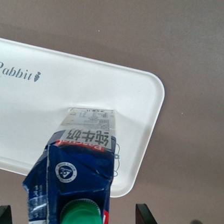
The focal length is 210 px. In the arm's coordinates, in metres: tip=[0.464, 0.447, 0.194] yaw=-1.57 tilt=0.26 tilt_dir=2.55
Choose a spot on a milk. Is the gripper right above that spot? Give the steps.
Milk: pixel (76, 185)
Going straight down, the gripper lands at: (73, 208)
Gap right in the picture: about 0.002 m
Gap up in the picture: about 0.020 m
Picture right, in the arm's axes = (cos(yaw), sin(yaw)) = (cos(-1.57), sin(-1.57)) = (0.001, -1.000)
Picture up, in the arm's axes = (-sin(yaw), cos(yaw)) = (1.000, 0.001)
Move = gap right * picture right + gap up * picture up = 0.002 * (0.001, -1.000) + 0.020 * (1.000, 0.001) = (0.020, -0.002) m
Target = tip + move = (0.464, 0.447) + (0.020, -0.002) = (0.484, 0.445) m
Length of the move = sqrt(0.020^2 + (-0.002)^2) = 0.02010 m
Lined up (within 0.02 m)? 0.02010 >= 0.02, so no
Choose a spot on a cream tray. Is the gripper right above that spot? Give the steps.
Cream tray: pixel (10, 119)
Going straight down, the gripper lands at: (73, 208)
Gap right in the picture: about -0.150 m
Gap up in the picture: about 0.012 m
Picture right, in the arm's axes = (cos(yaw), sin(yaw)) = (cos(-1.57), sin(-1.57)) = (0.001, -1.000)
Picture up, in the arm's axes = (-sin(yaw), cos(yaw)) = (1.000, 0.001)
Move = gap right * picture right + gap up * picture up = -0.150 * (0.001, -1.000) + 0.012 * (1.000, 0.001) = (0.012, 0.150) m
Target = tip + move = (0.464, 0.447) + (0.012, 0.150) = (0.476, 0.597) m
Length of the move = sqrt(0.012^2 + 0.150^2) = 0.150 m
Lined up (within 0.02 m)? 0.150 >= 0.02, so no
